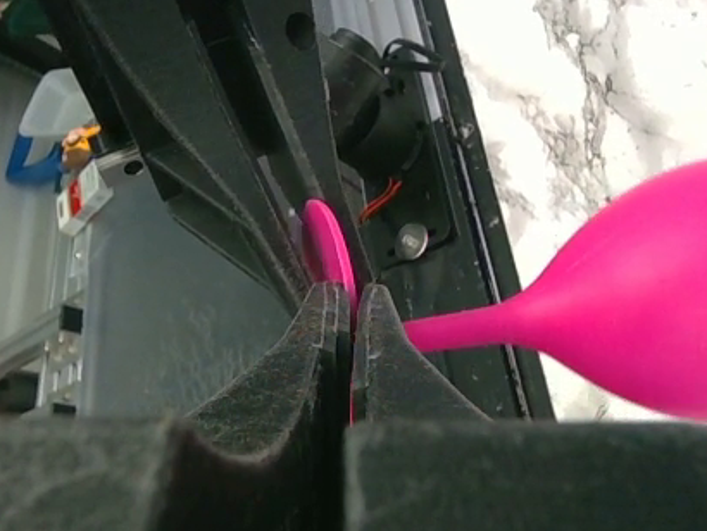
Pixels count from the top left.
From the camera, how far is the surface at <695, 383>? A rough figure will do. Approximately 0.17 m.
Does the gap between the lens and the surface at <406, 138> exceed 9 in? Yes.
